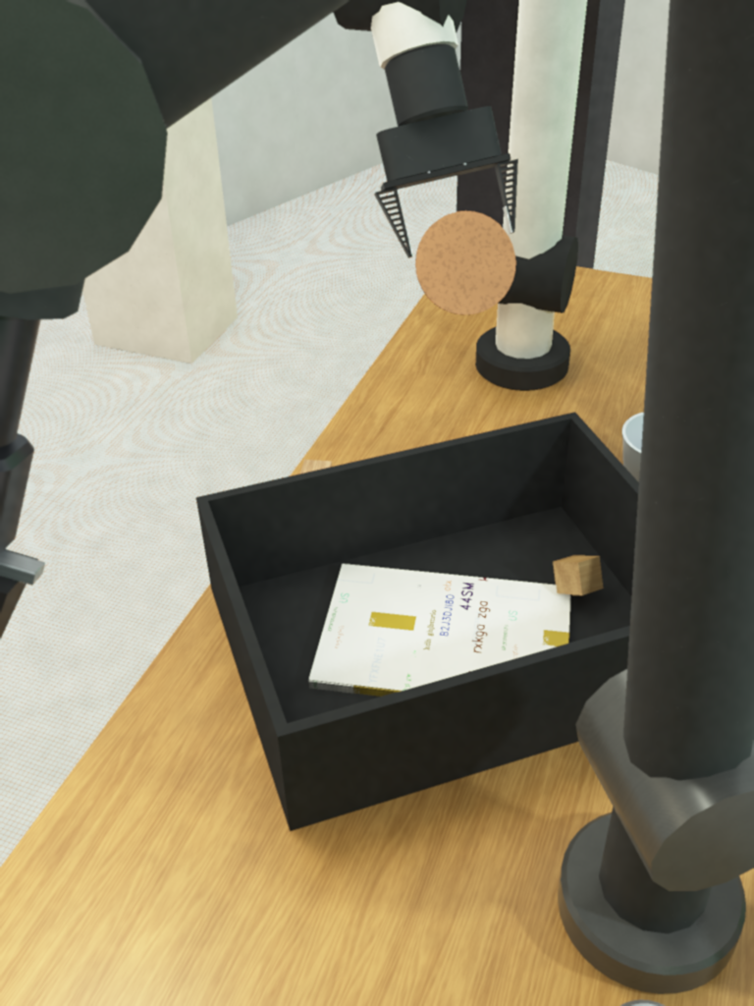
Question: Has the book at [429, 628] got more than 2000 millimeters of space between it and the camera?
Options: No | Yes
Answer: No

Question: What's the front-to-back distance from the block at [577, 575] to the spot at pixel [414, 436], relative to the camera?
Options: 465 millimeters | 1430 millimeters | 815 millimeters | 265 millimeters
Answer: 265 millimeters

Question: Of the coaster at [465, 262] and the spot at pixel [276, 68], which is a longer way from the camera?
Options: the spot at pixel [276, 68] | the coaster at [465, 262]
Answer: the spot at pixel [276, 68]

